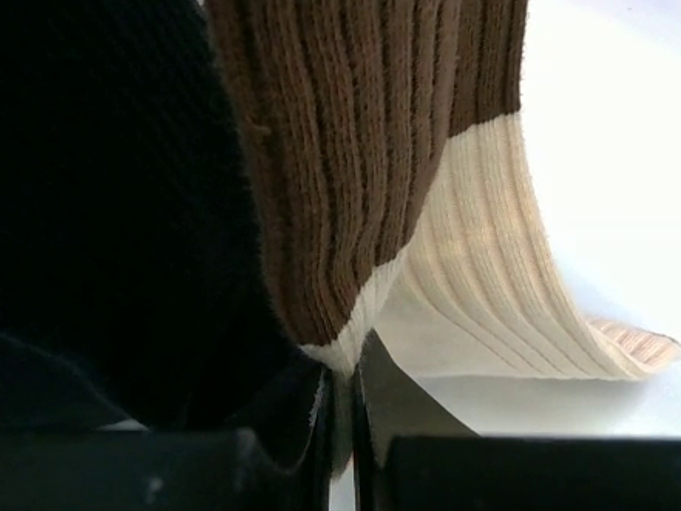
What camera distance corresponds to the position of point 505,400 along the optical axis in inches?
8.86

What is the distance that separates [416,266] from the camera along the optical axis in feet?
0.45

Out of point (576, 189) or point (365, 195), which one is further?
point (576, 189)

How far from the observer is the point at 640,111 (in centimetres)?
30.7

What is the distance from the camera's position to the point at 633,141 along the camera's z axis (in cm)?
29.5

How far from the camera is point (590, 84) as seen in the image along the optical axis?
323 millimetres

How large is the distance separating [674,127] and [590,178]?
5.7 cm

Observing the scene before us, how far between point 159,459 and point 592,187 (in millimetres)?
281

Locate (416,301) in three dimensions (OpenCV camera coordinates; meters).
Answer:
(0.019, 0.011, 0.149)

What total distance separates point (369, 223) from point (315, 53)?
0.101 ft

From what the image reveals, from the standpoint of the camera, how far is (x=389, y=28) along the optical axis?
0.08 metres

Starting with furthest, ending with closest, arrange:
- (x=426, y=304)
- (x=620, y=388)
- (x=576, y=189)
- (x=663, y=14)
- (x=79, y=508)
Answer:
(x=663, y=14) > (x=576, y=189) > (x=620, y=388) > (x=426, y=304) > (x=79, y=508)

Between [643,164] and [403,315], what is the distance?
0.19 meters

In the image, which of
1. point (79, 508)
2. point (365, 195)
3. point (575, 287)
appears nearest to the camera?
point (79, 508)

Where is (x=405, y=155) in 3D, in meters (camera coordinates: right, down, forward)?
(0.011, -0.016, 0.099)

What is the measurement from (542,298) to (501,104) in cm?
5.1

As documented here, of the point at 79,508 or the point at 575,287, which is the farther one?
the point at 575,287

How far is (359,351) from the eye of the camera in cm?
11.3

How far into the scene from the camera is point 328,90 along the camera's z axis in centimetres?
8.2

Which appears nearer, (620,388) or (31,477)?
(31,477)

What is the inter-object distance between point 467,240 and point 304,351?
0.05m

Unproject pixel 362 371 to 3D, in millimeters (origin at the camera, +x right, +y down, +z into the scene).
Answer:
(4, 20, 106)

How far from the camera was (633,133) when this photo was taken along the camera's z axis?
11.73 inches
